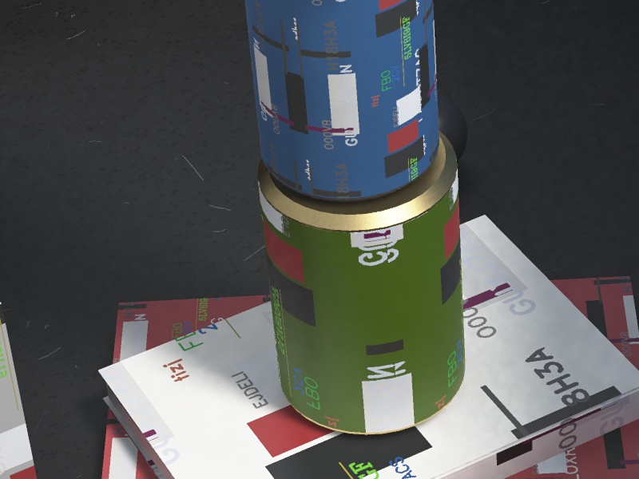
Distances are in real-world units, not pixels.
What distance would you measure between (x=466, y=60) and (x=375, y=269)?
0.31 m

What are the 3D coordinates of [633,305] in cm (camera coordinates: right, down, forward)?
(13.1, 2.8, 100.3)

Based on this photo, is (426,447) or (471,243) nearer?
(426,447)

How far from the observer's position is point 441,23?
1189 millimetres

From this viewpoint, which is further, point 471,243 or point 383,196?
point 471,243

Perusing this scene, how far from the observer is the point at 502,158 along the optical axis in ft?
3.62

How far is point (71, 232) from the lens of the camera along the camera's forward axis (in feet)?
3.55

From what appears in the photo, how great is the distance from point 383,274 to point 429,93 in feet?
0.23

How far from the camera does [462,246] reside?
101.5 centimetres

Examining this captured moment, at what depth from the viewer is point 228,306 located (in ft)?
3.35

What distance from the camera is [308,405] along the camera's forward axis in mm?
928

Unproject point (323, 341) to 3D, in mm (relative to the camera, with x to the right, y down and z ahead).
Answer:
(2, 38, 900)

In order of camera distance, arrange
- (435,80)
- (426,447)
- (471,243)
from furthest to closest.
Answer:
1. (471,243)
2. (426,447)
3. (435,80)

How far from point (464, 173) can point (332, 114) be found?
0.27 meters

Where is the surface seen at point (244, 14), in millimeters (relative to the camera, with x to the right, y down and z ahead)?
(-38, -113, 1207)

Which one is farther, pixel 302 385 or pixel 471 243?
pixel 471 243

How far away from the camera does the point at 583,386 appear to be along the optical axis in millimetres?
944

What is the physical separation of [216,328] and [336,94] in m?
0.18

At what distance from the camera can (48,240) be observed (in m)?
1.08

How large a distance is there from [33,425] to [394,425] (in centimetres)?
15.9

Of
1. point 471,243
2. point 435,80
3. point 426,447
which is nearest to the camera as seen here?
point 435,80

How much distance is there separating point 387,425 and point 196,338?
3.98 inches

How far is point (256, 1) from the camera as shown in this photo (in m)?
0.82
